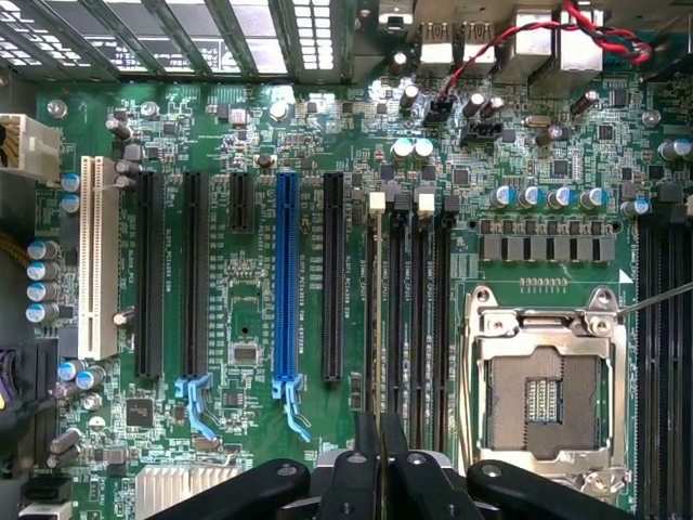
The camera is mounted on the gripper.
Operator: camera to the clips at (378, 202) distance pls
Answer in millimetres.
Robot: It's 176 mm away.
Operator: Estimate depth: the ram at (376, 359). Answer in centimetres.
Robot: The camera is 19.3 cm from the ram at (376, 359).
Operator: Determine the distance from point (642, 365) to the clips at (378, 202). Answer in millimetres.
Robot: I get 144 mm.
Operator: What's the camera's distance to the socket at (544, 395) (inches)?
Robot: 7.6 in.
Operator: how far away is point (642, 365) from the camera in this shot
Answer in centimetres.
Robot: I'd estimate 19.5 cm.
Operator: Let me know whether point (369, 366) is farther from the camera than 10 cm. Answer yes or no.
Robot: yes
